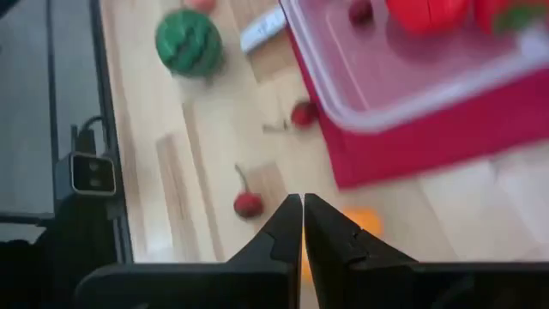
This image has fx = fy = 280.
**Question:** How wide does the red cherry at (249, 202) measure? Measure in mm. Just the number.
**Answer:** 23

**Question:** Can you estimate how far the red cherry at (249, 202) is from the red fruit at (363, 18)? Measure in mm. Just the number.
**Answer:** 173

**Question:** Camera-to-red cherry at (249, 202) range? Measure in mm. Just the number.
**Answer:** 221

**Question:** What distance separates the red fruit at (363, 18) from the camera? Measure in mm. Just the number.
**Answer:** 220

